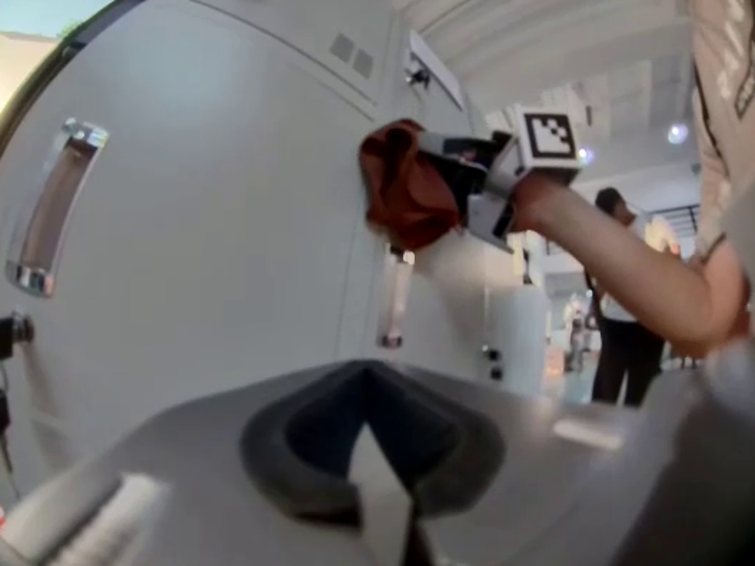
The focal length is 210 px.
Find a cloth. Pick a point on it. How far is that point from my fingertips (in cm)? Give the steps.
Where the fingertips would meet: at (376, 354), depth ≈ 11.0 cm
Cloth: at (412, 205), depth ≈ 21.0 cm
Forward = object depth − fingertip depth = 21.0 − 11.0 = 10.0 cm
Right of the fingertips ≈ 4.3 cm
Down from the fingertips ≈ -10.3 cm
Total distance = √(forward² + right² + down²) = √(10.0² + 4.3² + (-10.3)²) = 15.0 cm
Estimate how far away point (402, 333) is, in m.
0.229
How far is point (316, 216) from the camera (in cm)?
17.6
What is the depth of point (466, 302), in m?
0.342
